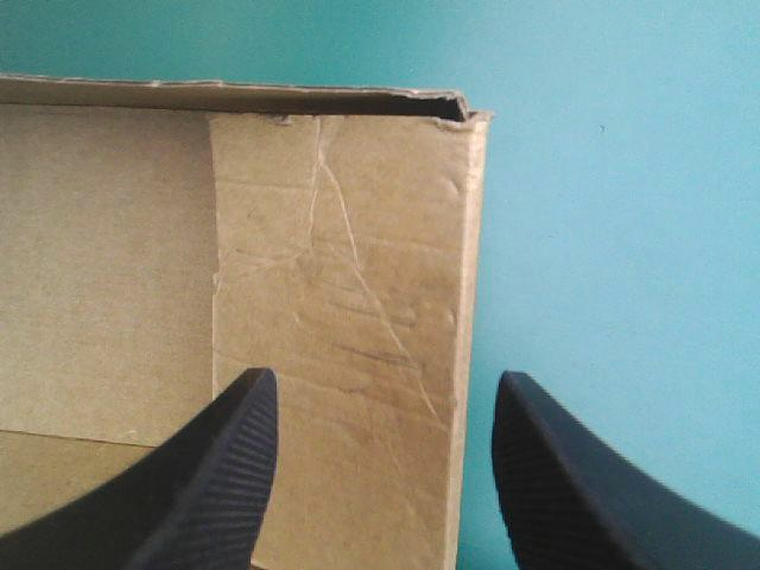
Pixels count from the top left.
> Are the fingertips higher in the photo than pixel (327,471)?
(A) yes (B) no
(A)
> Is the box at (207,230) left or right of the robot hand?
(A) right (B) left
(B)
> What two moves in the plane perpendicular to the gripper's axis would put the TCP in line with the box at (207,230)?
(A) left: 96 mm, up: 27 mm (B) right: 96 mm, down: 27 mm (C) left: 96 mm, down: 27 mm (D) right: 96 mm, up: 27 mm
(C)
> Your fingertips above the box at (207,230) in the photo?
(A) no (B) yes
(A)
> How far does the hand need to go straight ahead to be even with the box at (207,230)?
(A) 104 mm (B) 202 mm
(B)
